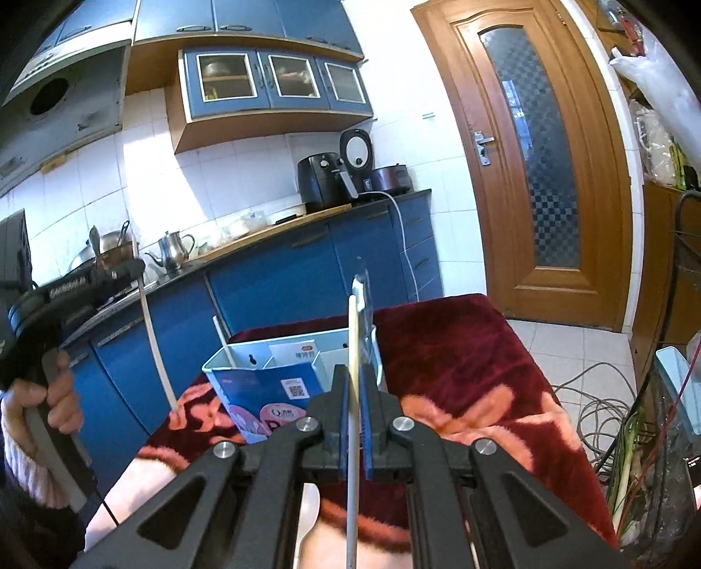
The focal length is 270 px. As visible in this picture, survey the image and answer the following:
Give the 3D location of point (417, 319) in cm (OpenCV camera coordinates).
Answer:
(12.0, 2.8, 47.7)

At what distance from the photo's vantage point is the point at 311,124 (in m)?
1.24

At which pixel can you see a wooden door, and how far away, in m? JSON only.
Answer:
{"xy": [539, 153], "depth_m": 0.876}

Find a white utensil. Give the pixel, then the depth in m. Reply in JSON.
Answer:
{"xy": [353, 333], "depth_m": 0.136}

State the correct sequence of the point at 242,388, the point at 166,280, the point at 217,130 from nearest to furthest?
the point at 242,388 → the point at 166,280 → the point at 217,130

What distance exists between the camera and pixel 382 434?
7.5 centimetres

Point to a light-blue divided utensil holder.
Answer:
(281, 363)

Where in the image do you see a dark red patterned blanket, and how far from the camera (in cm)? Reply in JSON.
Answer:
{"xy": [460, 363], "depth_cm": 33.0}

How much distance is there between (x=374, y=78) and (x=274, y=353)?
170.3 cm

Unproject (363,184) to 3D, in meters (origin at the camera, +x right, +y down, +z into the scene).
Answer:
(0.067, -0.632, 1.329)

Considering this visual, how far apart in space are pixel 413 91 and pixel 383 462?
165.1cm

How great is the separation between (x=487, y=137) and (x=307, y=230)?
1.00 meters

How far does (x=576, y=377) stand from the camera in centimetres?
81.6

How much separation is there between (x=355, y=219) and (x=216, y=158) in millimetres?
762

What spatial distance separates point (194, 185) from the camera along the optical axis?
0.99 m

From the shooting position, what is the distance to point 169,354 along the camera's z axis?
0.59 m

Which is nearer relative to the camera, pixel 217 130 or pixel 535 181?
pixel 217 130

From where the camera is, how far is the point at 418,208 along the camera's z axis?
53.45 inches

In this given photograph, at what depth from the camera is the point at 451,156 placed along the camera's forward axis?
3.939ft

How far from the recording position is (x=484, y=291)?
4.736ft

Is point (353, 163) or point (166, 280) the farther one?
point (353, 163)
